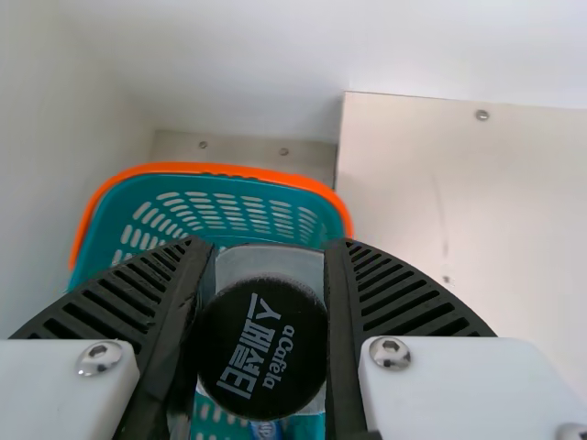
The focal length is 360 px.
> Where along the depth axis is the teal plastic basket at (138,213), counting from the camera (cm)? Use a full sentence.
In this image, the depth of the teal plastic basket at (138,213) is roughly 42 centimeters.
